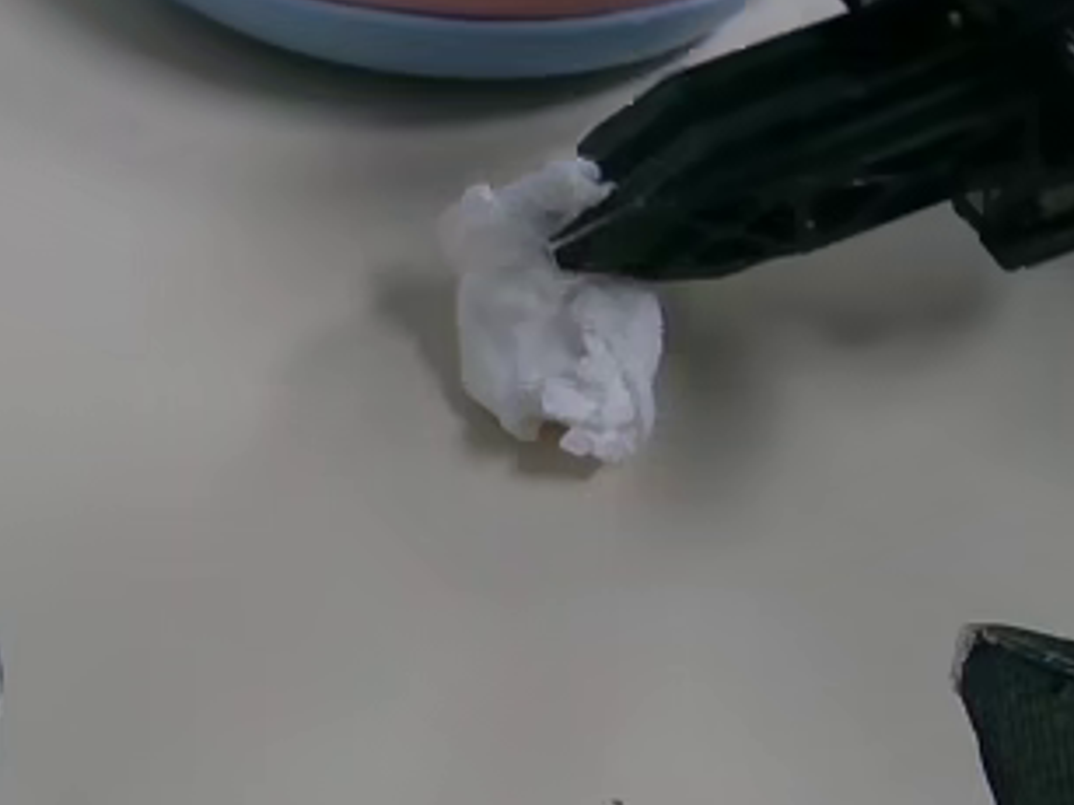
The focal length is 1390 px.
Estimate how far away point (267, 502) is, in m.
0.22
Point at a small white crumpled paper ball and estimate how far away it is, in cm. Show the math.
Position in the image: (554, 344)
Edges: (537, 170), (576, 458)
Span in pixels = √((576 − 537)² + (458 − 170)²) = 291 px
Actual span ≈ 4.9 cm
Depth = focal length × actual span ÷ span in pixels = 1390 × 4.9 ÷ 291 = 23.4 cm
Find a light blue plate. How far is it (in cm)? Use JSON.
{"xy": [425, 43], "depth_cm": 27.4}
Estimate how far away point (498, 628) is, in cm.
20.9
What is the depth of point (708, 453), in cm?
23.4
